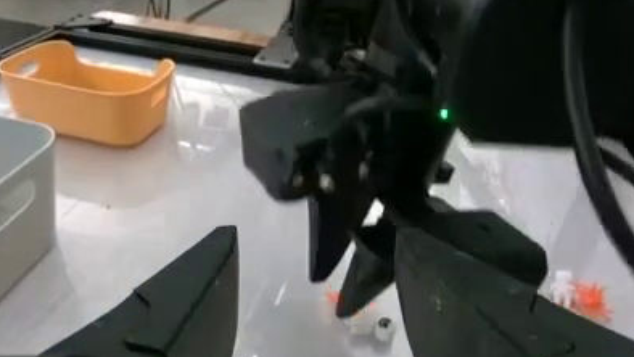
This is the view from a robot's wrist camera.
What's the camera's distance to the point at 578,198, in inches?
roughly 19.5 in
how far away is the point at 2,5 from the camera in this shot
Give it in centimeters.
roughly 335.0 cm
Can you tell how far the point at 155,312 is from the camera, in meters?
roughly 0.067 m
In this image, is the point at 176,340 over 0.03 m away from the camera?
yes
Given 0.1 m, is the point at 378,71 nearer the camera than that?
no
